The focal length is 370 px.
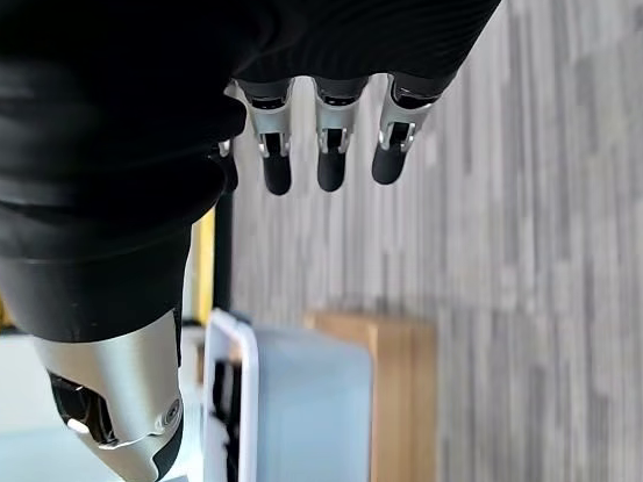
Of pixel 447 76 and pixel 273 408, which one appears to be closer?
pixel 447 76

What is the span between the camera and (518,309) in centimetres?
59.6

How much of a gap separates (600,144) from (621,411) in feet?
1.160

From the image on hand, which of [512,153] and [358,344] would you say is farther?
[358,344]

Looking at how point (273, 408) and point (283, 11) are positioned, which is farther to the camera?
point (273, 408)

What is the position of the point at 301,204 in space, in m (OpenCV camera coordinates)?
(-0.065, -0.117, 1.198)

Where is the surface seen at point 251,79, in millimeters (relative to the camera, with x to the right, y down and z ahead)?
(-20, -47, 109)

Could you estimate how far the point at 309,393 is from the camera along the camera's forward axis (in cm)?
62.1

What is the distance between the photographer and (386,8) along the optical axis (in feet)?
0.237

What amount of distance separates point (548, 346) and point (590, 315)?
7.8 cm

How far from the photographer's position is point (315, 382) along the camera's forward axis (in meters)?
0.627

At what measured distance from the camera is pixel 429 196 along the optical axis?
754 millimetres

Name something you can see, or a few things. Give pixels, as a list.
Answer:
- box (309,423)

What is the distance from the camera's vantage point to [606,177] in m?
0.502

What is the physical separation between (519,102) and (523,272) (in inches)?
10.72

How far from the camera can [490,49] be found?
654 mm

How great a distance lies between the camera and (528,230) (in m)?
0.585

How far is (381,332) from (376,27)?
65.0cm
